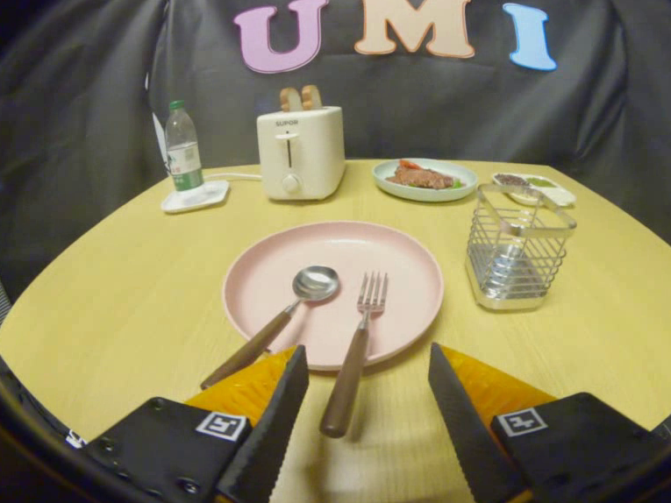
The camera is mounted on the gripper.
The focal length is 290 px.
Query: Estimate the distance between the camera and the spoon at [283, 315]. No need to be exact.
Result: Depth: 22cm.
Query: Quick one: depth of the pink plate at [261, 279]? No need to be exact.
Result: Roughly 30cm from the viewpoint.
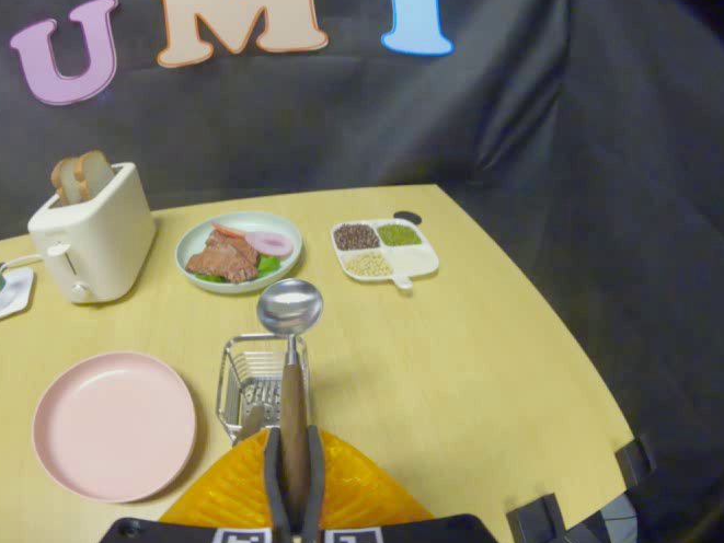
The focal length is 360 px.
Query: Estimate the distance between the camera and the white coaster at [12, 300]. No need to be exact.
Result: Depth: 41cm.
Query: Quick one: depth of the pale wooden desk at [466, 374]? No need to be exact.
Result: Roughly 42cm from the viewpoint.
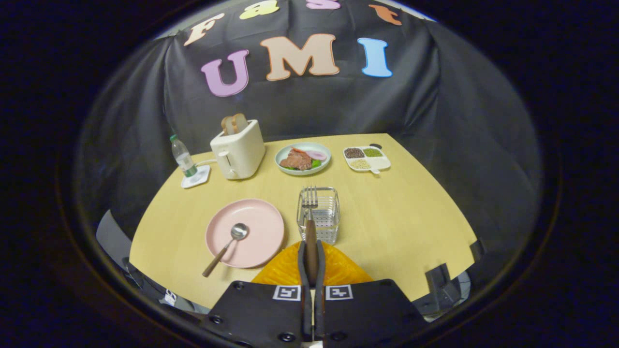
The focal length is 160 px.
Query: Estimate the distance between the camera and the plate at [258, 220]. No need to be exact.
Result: Depth: 38cm.
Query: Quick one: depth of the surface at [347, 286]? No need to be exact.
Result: Roughly 7cm from the viewpoint.
